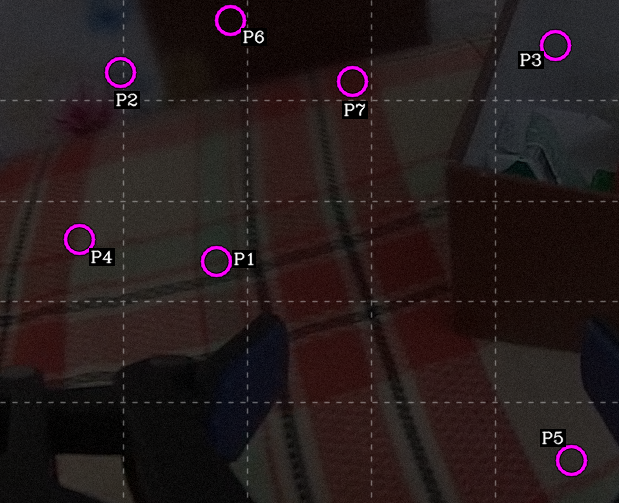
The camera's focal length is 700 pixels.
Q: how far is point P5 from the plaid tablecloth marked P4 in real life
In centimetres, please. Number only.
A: 28.2
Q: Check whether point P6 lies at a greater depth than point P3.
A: Yes
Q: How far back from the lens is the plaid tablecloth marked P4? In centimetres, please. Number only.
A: 38.4
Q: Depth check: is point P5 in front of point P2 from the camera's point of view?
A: Yes
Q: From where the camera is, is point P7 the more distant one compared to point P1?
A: Yes
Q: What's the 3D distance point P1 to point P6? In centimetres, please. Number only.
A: 18.0
